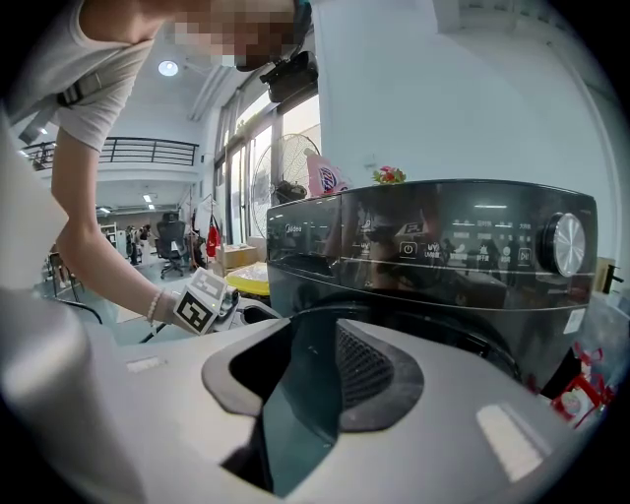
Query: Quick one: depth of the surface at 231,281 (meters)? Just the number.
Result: 0.684
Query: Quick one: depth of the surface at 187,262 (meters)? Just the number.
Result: 2.346
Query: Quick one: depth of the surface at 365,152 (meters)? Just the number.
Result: 0.839
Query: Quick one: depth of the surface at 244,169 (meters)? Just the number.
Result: 2.199
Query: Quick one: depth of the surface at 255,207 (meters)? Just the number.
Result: 2.141
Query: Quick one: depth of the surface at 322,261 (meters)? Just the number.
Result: 0.226
